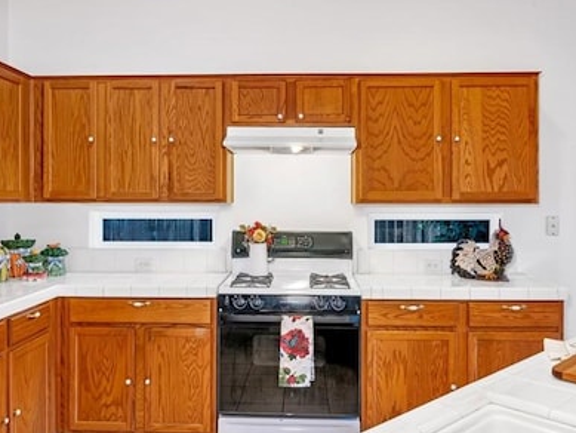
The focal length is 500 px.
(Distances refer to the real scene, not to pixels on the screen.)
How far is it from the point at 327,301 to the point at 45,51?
2.46m

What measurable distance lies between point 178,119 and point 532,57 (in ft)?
7.48

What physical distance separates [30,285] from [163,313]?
75 centimetres

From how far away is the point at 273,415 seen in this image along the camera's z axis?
2.69 m

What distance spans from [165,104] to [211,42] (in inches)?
23.4

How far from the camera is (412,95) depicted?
2928 millimetres

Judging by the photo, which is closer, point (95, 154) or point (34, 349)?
point (34, 349)

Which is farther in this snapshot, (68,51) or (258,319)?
(68,51)

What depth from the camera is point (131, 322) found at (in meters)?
2.71

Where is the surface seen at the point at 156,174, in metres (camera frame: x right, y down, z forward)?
(-0.79, -0.25, 2.95)

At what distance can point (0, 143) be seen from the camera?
265cm

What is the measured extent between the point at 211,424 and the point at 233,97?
6.11 feet

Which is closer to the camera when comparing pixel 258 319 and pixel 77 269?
pixel 258 319

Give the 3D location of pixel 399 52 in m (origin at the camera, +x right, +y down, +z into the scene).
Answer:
(0.72, -1.06, 3.21)

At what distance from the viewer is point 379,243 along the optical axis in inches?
129

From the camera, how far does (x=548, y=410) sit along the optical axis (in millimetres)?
1160

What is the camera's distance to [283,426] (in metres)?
2.68

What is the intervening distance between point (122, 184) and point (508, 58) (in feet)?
8.41

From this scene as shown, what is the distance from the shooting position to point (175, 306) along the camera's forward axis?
271 centimetres

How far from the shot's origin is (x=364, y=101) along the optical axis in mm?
2924

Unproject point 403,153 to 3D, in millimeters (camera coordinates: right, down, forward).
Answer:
(683, -375, 2946)
